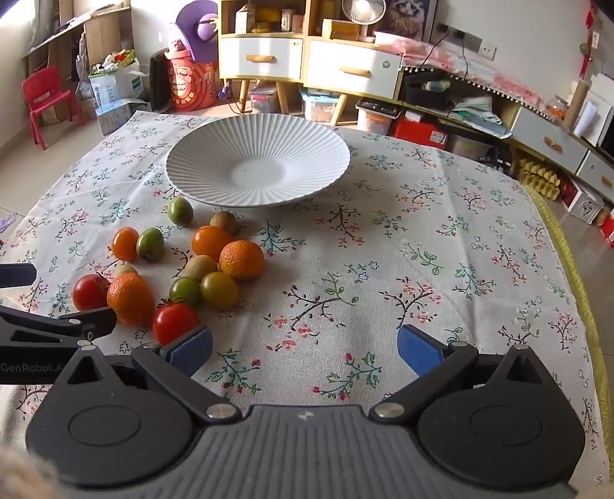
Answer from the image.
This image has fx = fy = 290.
If I drew a straight line from the white ribbed plate at (x=200, y=154) to the small red tomato at (x=175, y=323), how long would it be? [cm] Round it. Just the number.
=> 22
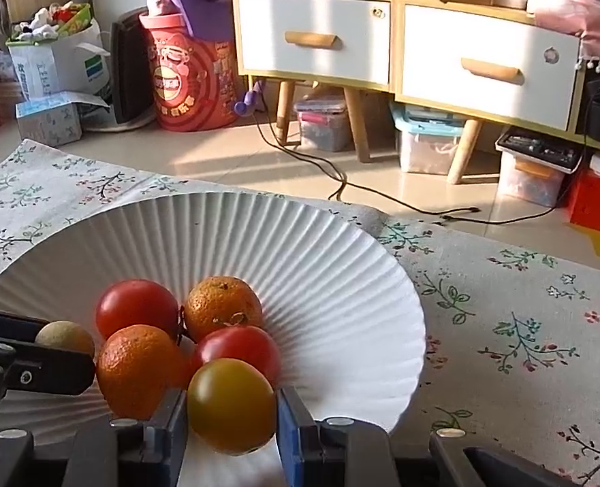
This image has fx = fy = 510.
If I drew a straight line from the spot at pixel (x=279, y=143) to the yellow-brown tomato at (x=233, y=406), how long would it be? [cm] Round it. Just the number.
=> 118
